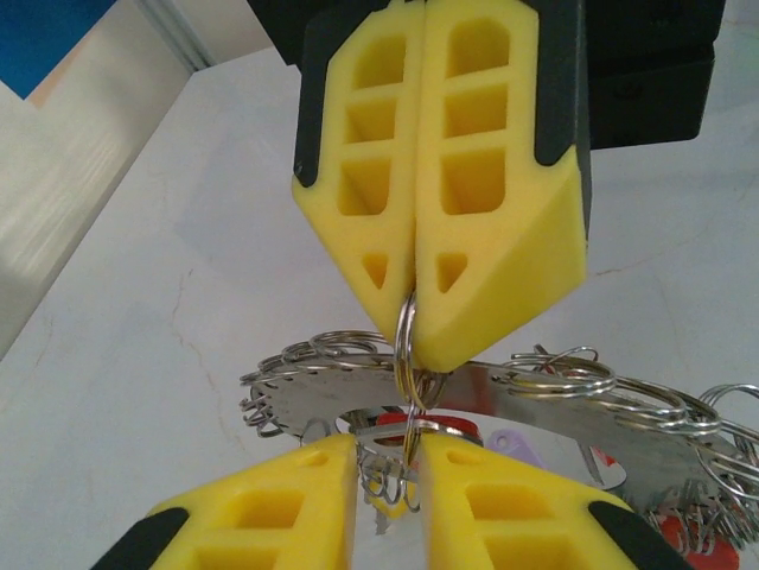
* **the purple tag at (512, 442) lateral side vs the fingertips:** right
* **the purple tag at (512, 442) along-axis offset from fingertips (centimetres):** 11.5
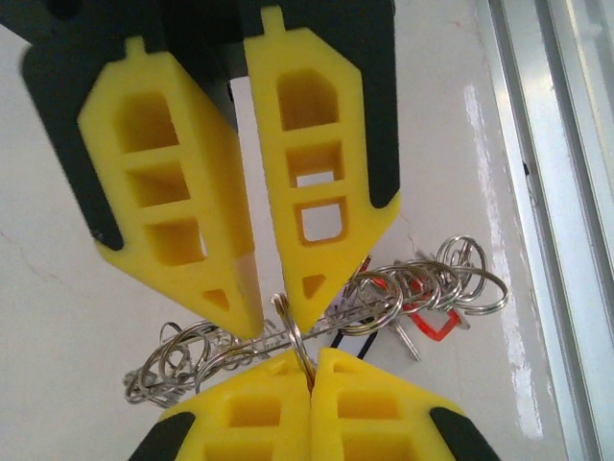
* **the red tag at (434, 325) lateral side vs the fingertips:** right
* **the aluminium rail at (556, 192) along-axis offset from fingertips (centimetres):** 16.4
